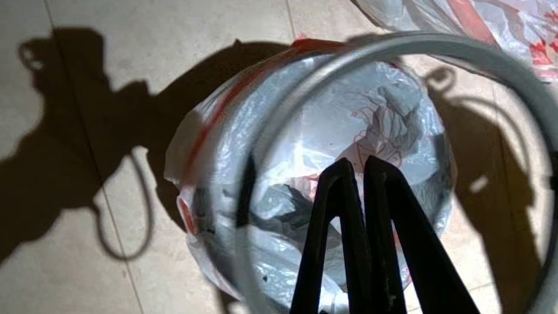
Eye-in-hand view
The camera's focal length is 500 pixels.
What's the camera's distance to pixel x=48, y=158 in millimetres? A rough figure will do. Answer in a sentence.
Pixel x=48, y=158 appears at a camera distance of 668mm.

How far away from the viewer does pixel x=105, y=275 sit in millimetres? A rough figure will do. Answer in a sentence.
Looking through the camera, pixel x=105, y=275 is about 688mm away.

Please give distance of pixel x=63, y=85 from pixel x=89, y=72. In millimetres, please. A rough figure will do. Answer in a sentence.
The direct distance between pixel x=63, y=85 and pixel x=89, y=72 works out to 36mm.

